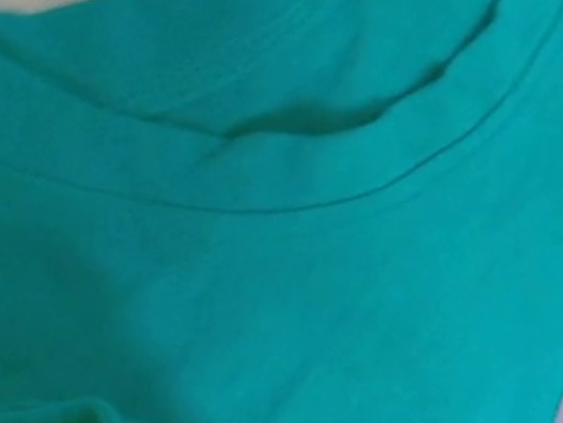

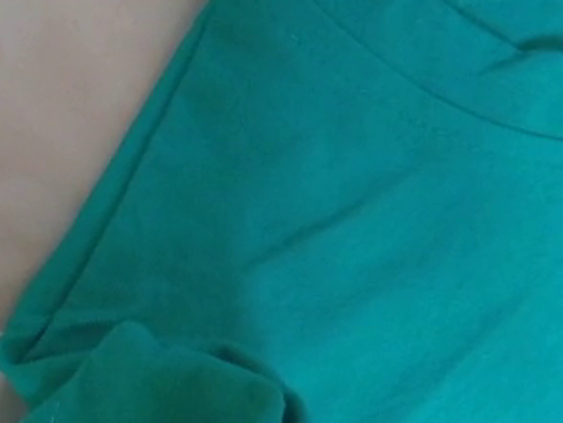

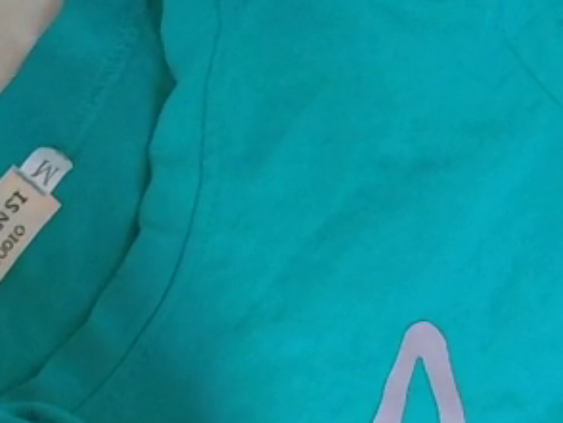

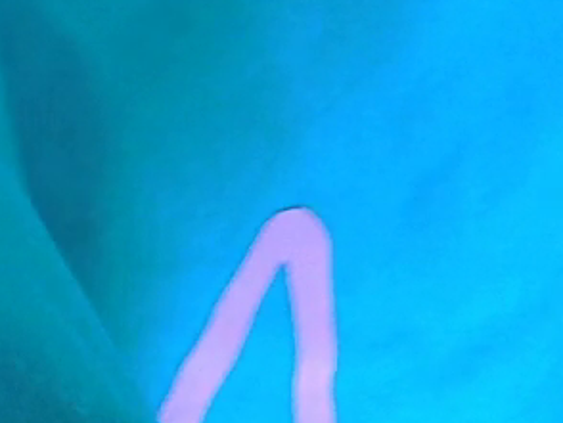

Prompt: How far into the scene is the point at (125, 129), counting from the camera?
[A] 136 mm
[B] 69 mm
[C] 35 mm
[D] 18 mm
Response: [A] 136 mm

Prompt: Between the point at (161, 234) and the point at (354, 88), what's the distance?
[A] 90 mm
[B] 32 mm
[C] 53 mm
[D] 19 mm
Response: [C] 53 mm

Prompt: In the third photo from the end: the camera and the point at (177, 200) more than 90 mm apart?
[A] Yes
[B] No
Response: [A] Yes

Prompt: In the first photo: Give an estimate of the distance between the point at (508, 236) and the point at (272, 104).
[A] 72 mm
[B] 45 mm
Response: [A] 72 mm

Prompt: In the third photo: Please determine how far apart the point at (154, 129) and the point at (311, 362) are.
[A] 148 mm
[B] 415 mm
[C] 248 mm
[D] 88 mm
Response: [D] 88 mm

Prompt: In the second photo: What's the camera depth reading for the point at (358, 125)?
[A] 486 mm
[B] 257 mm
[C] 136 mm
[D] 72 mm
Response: [C] 136 mm

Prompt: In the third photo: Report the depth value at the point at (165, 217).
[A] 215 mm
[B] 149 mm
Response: [A] 215 mm

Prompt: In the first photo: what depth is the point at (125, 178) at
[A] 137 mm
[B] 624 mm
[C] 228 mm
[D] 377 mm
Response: [A] 137 mm

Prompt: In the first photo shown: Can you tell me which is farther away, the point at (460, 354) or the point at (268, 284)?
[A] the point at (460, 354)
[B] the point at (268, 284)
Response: [A] the point at (460, 354)

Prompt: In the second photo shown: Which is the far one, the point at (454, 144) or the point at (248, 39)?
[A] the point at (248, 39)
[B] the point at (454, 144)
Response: [B] the point at (454, 144)

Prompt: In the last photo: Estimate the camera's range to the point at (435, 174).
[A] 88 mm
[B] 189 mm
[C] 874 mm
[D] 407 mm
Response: [B] 189 mm

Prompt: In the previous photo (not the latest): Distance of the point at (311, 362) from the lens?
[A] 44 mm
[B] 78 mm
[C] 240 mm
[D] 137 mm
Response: [C] 240 mm

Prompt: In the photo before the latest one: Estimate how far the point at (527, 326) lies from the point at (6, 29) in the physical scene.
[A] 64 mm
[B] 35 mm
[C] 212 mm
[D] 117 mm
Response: [C] 212 mm

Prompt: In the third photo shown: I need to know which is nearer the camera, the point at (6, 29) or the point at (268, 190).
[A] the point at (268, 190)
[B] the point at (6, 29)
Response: [B] the point at (6, 29)

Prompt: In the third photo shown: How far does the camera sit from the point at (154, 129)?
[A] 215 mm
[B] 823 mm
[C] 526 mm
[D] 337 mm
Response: [A] 215 mm

